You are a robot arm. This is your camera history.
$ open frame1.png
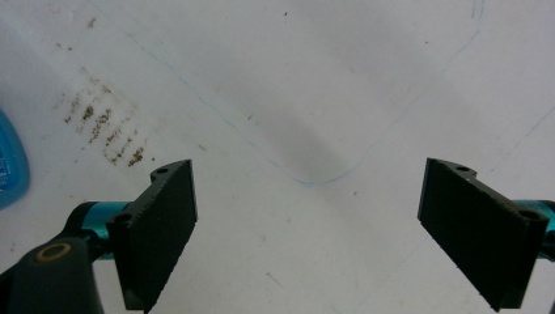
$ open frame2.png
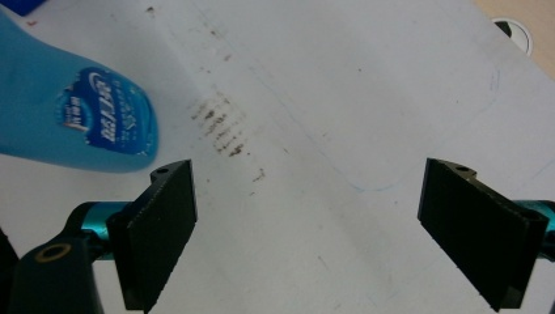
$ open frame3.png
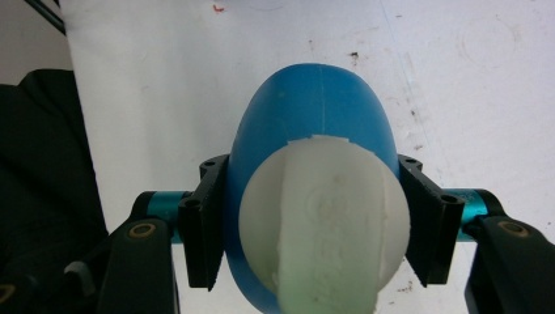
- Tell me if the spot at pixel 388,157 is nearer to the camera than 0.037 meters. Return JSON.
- {"result": false}
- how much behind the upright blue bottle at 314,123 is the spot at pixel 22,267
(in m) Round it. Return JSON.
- {"result_m": 0.17}
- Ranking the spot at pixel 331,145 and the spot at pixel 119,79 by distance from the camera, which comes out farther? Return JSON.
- {"result": "spot at pixel 119,79"}
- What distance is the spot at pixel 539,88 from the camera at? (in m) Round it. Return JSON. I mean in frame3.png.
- {"result_m": 0.26}
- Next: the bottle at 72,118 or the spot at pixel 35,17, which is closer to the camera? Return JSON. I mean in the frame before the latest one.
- {"result": "bottle at 72,118"}
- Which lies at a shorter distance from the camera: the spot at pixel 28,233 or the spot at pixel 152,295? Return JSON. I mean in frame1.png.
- {"result": "spot at pixel 152,295"}
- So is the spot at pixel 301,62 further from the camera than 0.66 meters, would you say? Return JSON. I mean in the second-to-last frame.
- {"result": false}
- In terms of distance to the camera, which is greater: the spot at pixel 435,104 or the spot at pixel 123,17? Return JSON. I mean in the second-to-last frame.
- {"result": "spot at pixel 123,17"}
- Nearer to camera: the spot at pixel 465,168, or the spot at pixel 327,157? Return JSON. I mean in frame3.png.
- {"result": "spot at pixel 327,157"}
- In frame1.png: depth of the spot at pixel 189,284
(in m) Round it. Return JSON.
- {"result_m": 0.21}
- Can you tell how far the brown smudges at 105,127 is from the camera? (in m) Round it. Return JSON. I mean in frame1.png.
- {"result_m": 0.20}
